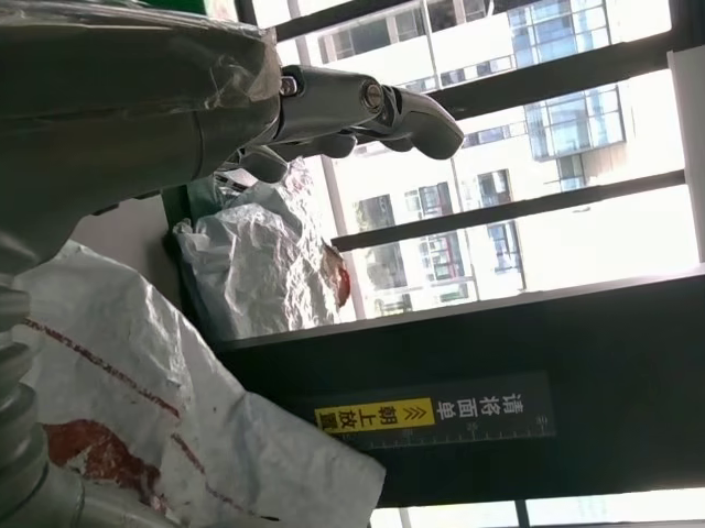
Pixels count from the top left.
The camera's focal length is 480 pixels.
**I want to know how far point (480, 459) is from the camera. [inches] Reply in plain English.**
Point (480, 459) sits 12.3 in from the camera.

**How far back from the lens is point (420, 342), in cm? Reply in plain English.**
The camera sees point (420, 342) at a depth of 31.8 cm.

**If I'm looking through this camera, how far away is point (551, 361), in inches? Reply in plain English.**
From where the picture was taken, point (551, 361) is about 11.7 in away.

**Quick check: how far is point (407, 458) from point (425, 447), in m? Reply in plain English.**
In the real scene, point (407, 458) and point (425, 447) are separated by 0.016 m, point to point.

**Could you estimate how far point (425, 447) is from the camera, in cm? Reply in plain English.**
Along the camera's viewing axis, point (425, 447) is 32.3 cm out.

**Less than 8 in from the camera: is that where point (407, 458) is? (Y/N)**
N

